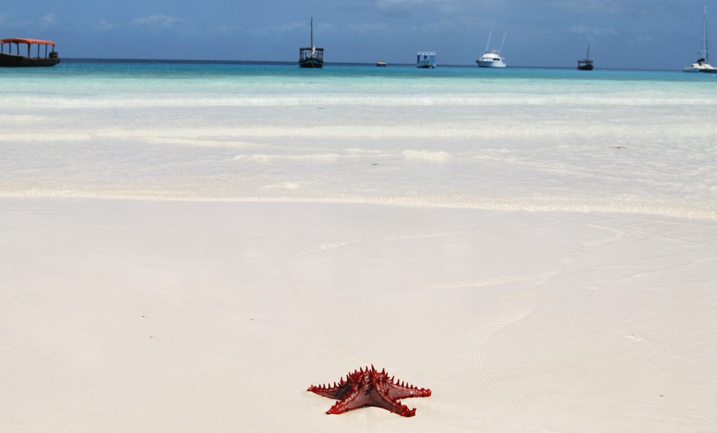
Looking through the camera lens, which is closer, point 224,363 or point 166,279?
point 224,363

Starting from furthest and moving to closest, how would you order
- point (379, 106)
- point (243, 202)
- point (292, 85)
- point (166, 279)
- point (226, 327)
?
point (292, 85) > point (379, 106) > point (243, 202) > point (166, 279) > point (226, 327)

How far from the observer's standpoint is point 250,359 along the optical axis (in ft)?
11.5

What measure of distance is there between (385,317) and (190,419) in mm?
1489

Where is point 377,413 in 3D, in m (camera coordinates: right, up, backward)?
(0.08, -0.89, -3.02)

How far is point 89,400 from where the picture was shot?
307 centimetres

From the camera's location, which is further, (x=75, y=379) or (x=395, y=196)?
(x=395, y=196)

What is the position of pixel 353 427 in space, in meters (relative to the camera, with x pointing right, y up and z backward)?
(-0.02, -0.92, -2.93)

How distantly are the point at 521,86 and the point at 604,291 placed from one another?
3938 cm

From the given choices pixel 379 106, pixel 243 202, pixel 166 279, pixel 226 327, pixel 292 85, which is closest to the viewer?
pixel 226 327

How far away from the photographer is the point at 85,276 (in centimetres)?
466

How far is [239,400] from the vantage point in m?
3.12

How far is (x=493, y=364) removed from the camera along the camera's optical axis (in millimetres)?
3535

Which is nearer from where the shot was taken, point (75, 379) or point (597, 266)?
point (75, 379)

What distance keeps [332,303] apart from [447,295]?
2.57ft

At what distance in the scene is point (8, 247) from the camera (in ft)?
17.4

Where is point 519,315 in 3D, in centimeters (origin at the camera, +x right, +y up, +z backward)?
(100, -61, -418)

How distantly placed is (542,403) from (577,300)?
143cm

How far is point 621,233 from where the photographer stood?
6.22 m

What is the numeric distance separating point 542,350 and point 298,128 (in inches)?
479

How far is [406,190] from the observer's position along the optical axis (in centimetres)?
810

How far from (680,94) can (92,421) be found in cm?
3937

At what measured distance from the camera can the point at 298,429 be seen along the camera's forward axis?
292cm
